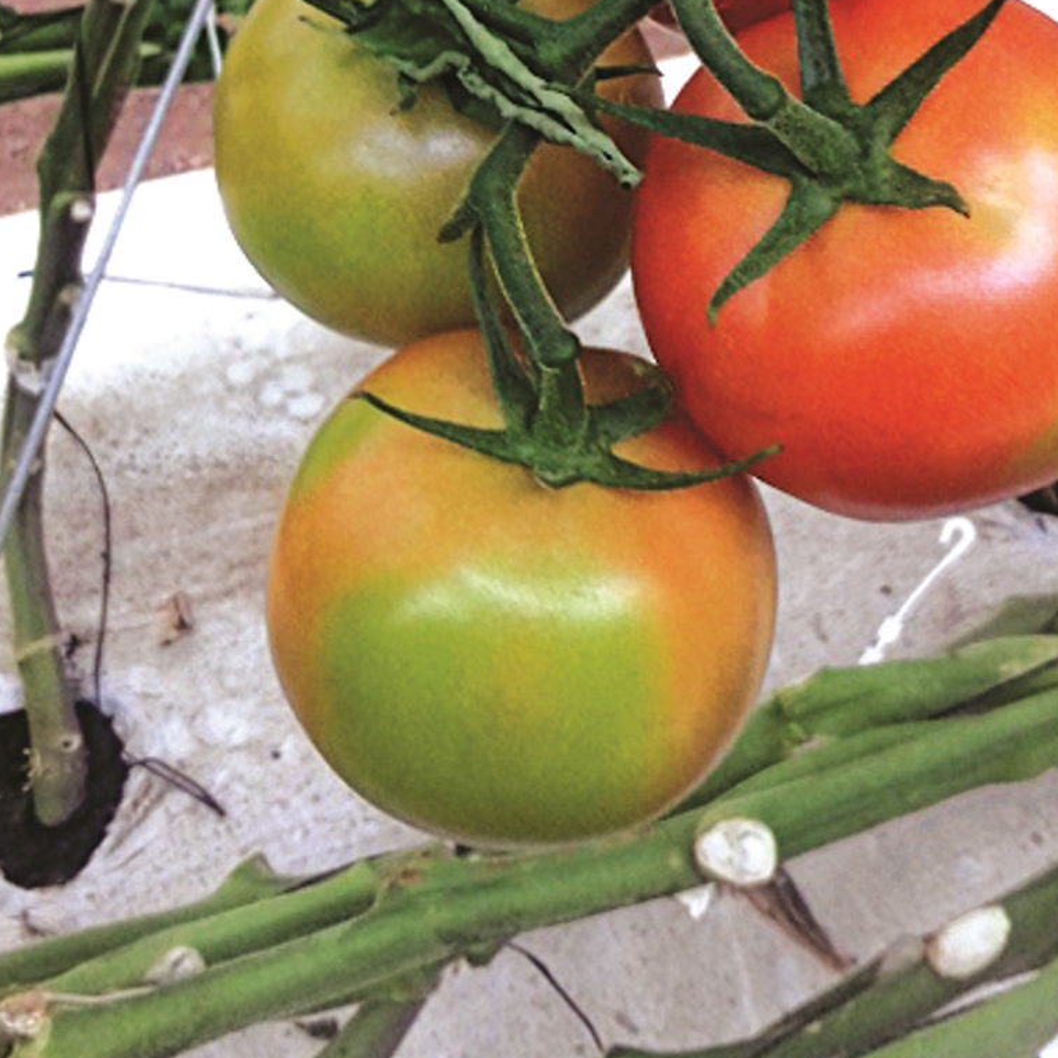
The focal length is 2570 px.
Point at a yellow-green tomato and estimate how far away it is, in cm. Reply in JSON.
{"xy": [513, 614], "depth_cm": 38.9}
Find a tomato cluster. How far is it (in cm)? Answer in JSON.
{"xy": [771, 367], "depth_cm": 38.0}
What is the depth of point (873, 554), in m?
0.644
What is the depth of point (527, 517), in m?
0.391
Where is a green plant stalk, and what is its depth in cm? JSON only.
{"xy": [62, 276], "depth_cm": 55.9}
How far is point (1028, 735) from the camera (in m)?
0.484
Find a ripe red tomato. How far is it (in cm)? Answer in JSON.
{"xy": [924, 289], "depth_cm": 37.4}
